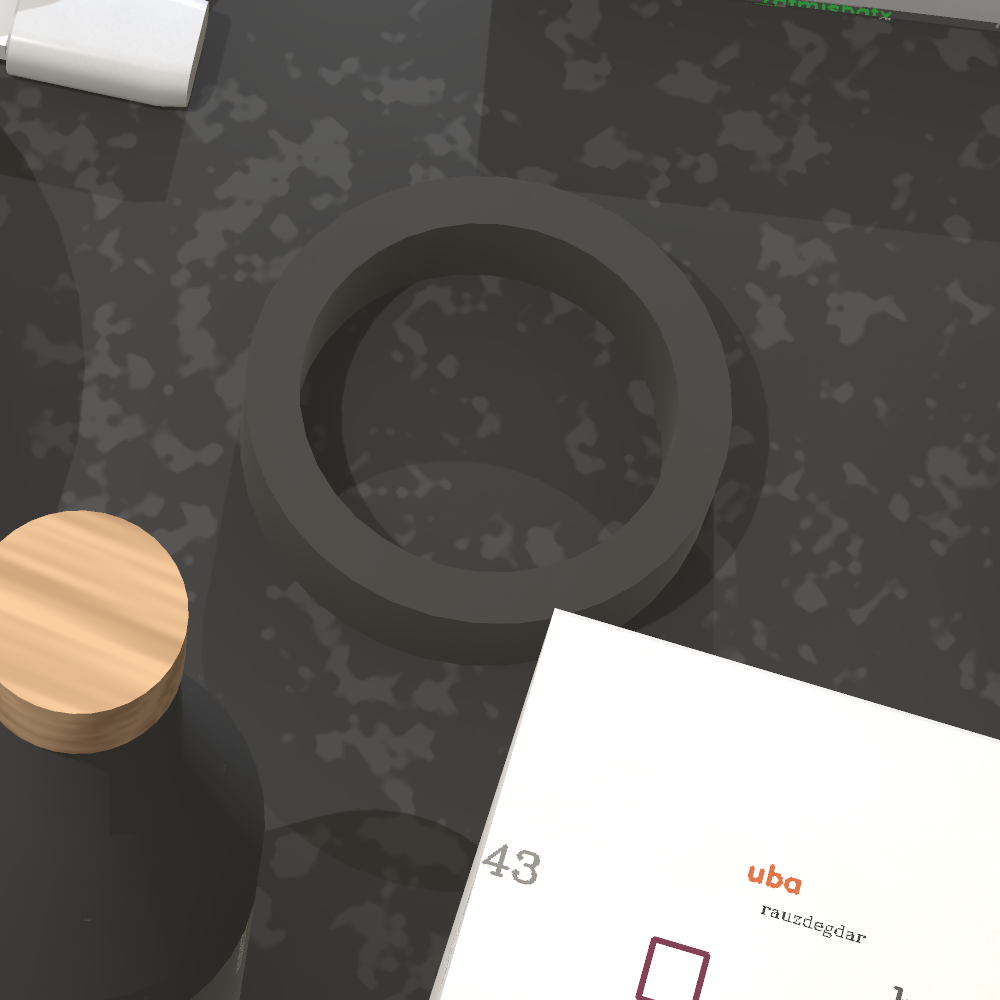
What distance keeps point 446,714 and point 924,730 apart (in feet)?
1.056

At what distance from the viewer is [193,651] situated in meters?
0.798

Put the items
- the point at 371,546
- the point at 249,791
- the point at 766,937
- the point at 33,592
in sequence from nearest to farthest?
the point at 766,937
the point at 33,592
the point at 249,791
the point at 371,546

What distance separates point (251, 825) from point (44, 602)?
0.304ft

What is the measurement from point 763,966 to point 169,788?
0.505 ft

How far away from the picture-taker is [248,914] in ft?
2.150

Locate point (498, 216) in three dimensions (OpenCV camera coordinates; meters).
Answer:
(0.000, -0.058, 0.814)

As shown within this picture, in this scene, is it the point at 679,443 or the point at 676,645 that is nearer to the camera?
the point at 676,645

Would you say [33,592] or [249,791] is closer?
[33,592]

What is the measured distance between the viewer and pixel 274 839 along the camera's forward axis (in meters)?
0.785

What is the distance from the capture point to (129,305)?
0.825 m

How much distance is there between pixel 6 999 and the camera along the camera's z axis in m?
0.633

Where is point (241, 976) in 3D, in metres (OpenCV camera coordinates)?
(-0.045, 0.083, 0.697)

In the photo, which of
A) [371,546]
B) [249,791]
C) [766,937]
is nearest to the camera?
[766,937]

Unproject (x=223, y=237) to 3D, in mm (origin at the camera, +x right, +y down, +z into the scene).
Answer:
(-57, -55, 833)

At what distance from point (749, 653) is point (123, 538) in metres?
0.273

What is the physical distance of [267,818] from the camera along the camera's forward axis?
786mm

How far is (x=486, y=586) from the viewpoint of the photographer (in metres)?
0.783

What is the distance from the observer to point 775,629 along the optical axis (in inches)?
31.98

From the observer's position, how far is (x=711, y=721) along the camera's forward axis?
48.0cm

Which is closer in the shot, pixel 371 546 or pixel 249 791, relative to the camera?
pixel 249 791

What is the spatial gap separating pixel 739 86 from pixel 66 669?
34.7cm

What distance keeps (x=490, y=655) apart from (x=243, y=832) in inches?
6.79
